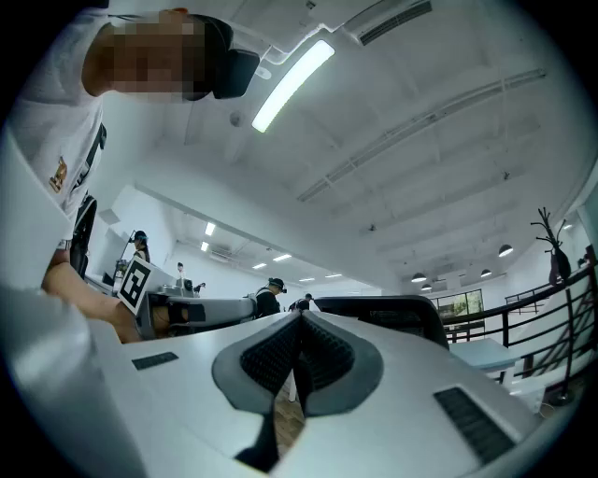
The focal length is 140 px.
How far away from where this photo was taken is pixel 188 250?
18.770 feet

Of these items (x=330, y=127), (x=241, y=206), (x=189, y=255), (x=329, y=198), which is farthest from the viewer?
(x=189, y=255)

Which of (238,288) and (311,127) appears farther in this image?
(238,288)

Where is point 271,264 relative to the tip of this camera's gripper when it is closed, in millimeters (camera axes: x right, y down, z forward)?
(-1366, 1083, 6251)

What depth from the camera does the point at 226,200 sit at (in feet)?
8.164

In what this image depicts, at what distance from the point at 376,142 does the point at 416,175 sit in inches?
56.14

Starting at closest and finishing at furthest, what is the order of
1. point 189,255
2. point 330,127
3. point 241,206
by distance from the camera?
point 330,127, point 241,206, point 189,255

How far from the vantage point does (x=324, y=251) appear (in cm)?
368.6

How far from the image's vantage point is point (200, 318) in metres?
0.120

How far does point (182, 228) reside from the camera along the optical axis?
182.46 inches

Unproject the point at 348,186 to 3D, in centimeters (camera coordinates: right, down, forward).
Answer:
(111.2, -125.8, 309.0)

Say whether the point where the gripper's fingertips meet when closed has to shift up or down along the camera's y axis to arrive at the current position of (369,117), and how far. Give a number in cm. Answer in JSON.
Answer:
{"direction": "up", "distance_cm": 202.8}

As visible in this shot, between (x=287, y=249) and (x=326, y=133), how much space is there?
94.34 inches

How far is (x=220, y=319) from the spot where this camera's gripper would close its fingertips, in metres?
0.093

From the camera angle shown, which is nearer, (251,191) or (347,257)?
(251,191)

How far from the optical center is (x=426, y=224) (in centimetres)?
363.3

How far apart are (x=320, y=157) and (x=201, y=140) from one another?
100.57 inches

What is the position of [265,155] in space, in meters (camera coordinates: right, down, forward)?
(-0.727, -1.736, 2.598)

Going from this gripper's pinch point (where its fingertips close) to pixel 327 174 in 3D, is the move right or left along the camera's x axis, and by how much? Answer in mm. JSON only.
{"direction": "right", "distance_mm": 558}

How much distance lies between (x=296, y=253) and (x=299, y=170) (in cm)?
183.5

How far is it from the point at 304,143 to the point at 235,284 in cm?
665.9

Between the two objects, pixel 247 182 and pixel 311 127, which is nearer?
pixel 311 127

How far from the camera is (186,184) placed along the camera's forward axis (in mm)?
2082

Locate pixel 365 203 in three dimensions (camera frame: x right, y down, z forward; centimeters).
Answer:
(168.0, -96.6, 343.5)

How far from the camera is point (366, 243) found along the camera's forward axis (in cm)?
486.9

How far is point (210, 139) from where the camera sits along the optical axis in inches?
88.61

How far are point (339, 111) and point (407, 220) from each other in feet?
11.835
